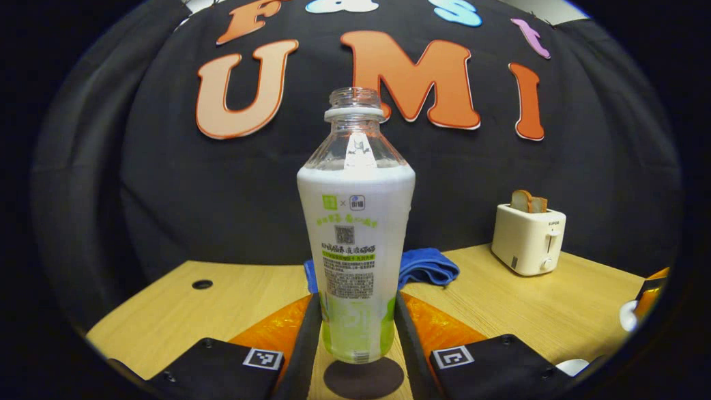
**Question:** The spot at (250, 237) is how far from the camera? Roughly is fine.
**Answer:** 49 centimetres.

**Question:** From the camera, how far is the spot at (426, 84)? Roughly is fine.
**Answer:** 44 centimetres.

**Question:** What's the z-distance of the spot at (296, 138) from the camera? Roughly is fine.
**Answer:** 45 centimetres.

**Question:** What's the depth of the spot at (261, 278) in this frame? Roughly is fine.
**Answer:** 45 centimetres.

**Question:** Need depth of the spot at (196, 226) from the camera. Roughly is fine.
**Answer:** 47 centimetres.

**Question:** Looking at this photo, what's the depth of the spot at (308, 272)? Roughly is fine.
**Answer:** 44 centimetres.

